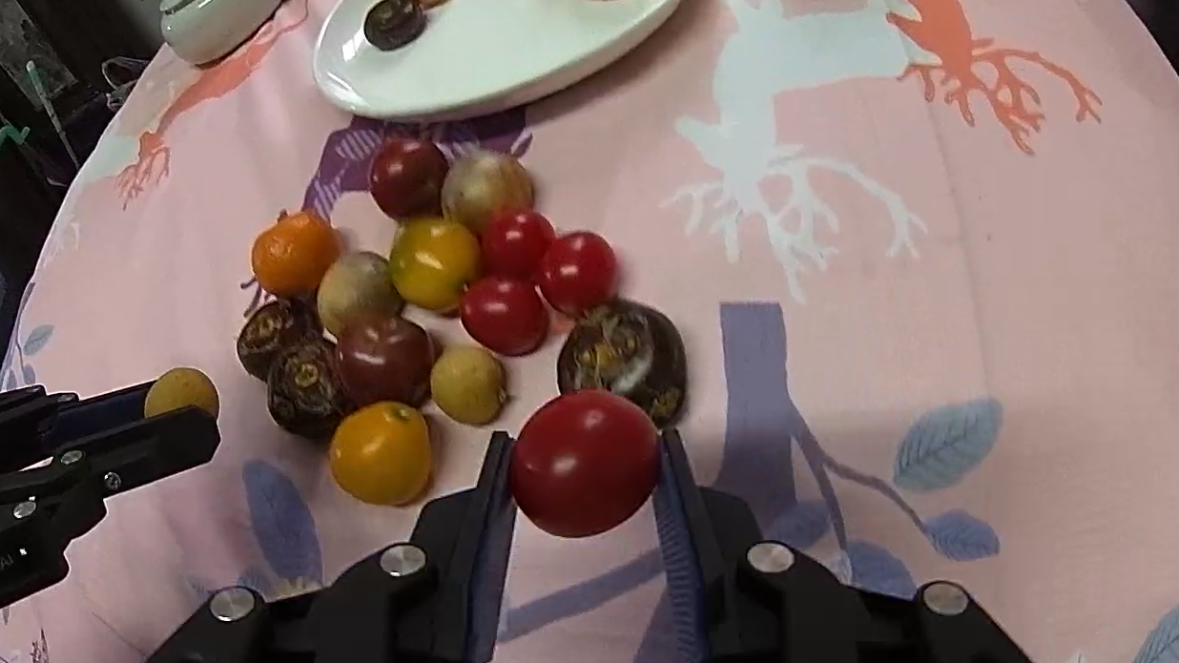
Q: Direction check: does moving the pink patterned cloth at (x=1024, y=270) to the plate at (x=500, y=58) mean going left or right in the image?
A: Left
Q: Is the width of the red tomato at (x=583, y=461) too great for fingers that open to 6.8 centimetres? (yes/no)
A: No
Q: The pink patterned cloth at (x=1024, y=270) stays where it is. Does the red tomato at (x=583, y=461) need to be moved left or right to reach it?
A: Right
Q: If someone dragged the plate at (x=500, y=58) to the red tomato at (x=583, y=461), would that drag bring the object closer to the camera or farther from it?
A: Closer
Q: What is the depth of the plate at (x=500, y=58) relative to the pink patterned cloth at (x=1024, y=270), as seen from the camera: farther or closer?
A: Farther
Q: Image question: is the plate at (x=500, y=58) up or down from the pink patterned cloth at (x=1024, y=270)?
A: Up
